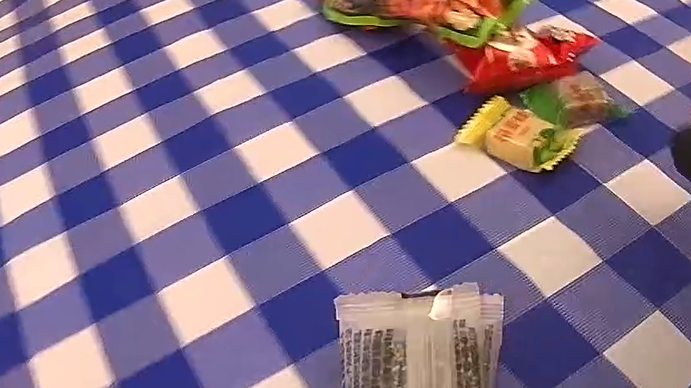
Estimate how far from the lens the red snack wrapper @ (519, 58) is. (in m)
0.265

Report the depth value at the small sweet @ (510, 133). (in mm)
250

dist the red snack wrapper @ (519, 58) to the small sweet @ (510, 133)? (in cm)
4.2

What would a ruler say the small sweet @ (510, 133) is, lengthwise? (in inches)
1.7

